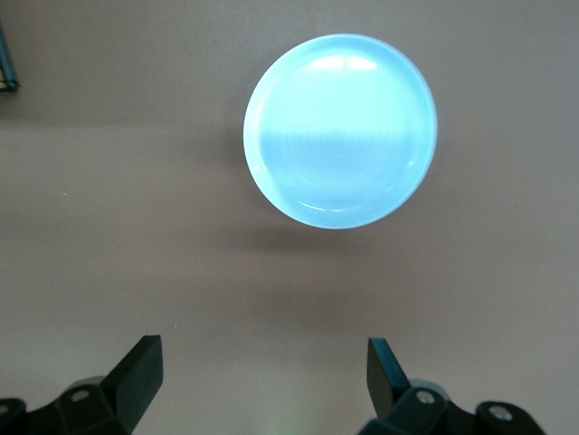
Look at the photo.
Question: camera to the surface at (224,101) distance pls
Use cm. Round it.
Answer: Approx. 35cm

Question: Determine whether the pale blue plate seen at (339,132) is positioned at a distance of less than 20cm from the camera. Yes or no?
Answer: No

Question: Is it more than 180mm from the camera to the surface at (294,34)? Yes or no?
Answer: Yes

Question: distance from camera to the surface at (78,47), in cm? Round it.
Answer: Approx. 33cm

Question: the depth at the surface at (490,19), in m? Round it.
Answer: Approx. 0.31m

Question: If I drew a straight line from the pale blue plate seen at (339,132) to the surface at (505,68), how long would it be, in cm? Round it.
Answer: Approx. 16cm

